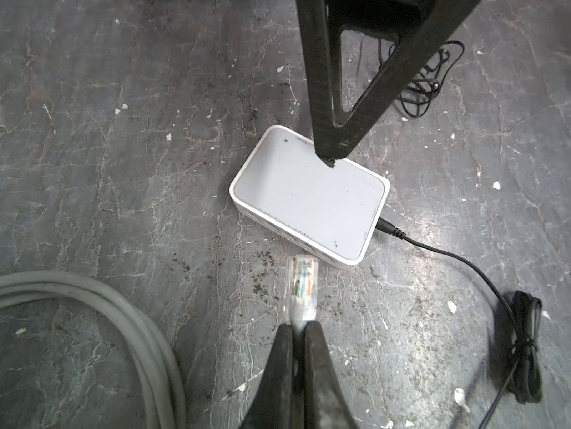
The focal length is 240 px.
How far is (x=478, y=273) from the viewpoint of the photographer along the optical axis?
0.559ft

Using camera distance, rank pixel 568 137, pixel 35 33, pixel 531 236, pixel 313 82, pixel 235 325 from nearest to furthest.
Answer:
pixel 313 82, pixel 235 325, pixel 531 236, pixel 568 137, pixel 35 33

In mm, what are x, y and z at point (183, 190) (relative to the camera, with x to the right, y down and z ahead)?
(-80, -19, 196)

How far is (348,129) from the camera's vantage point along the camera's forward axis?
0.350 feet

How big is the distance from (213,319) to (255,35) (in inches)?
10.15

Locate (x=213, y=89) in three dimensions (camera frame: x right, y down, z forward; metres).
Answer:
(-0.067, -0.110, 0.227)

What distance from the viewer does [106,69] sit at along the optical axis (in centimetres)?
23.1

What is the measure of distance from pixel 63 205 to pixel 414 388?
27.7 cm

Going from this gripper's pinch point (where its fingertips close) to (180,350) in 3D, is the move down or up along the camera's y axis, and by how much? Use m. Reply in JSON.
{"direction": "down", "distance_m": 0.035}

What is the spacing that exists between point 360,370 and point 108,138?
256mm

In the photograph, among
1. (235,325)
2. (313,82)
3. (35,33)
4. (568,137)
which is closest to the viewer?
(313,82)

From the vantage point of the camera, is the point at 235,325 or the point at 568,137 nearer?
the point at 235,325

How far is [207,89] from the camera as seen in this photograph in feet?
0.743

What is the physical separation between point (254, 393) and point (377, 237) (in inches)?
5.11

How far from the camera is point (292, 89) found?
22.9cm

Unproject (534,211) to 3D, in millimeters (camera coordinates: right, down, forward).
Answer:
(215, -2, 194)

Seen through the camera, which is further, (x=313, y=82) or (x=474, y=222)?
(x=474, y=222)

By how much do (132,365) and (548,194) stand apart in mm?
348

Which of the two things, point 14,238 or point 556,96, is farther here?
point 556,96

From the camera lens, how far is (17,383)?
0.515 ft

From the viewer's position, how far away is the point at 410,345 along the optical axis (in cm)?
16.3

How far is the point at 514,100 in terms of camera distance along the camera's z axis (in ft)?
0.756

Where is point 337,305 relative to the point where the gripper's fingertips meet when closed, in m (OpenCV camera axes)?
(0.032, 0.013, 0.074)

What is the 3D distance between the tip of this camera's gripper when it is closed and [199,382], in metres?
0.098

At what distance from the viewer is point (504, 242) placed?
185 millimetres

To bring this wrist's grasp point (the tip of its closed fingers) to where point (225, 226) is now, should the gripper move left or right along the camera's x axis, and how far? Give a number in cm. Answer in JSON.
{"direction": "left", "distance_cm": 5.1}

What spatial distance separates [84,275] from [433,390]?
245 millimetres
